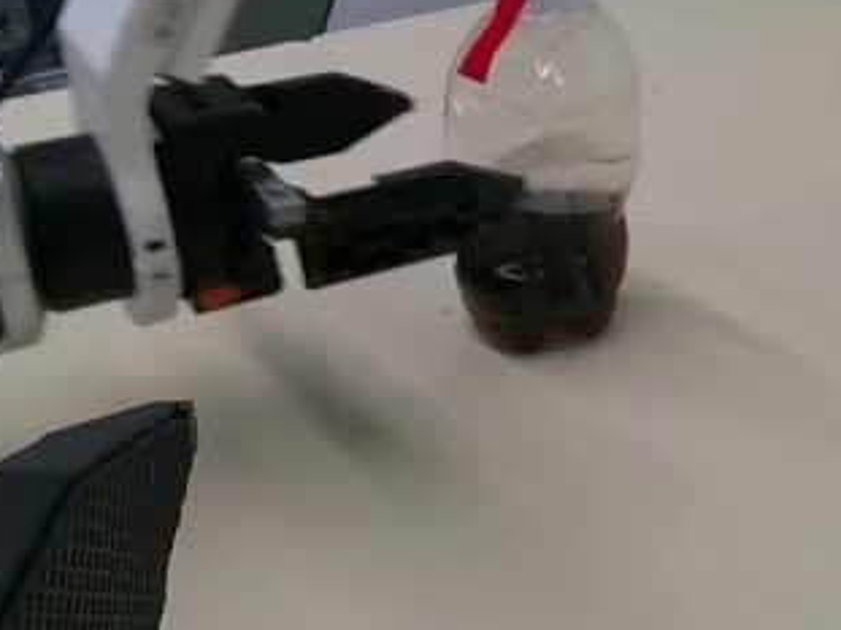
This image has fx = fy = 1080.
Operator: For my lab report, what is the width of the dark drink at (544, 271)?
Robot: 6.4 centimetres
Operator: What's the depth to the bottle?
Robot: 36.6 centimetres
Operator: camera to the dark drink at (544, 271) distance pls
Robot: 39.2 centimetres
